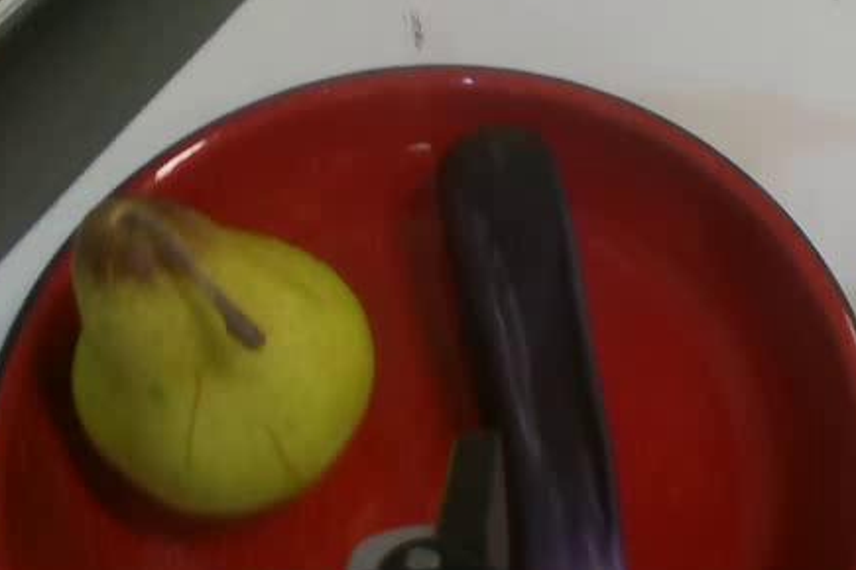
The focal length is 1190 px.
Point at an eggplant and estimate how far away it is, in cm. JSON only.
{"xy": [532, 350], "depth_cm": 33.3}
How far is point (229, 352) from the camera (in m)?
0.29
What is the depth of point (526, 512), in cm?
31.1
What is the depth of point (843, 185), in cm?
41.5
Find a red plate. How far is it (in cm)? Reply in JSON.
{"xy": [740, 311], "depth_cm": 37.0}
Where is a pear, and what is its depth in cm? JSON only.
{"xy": [219, 380], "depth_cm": 28.7}
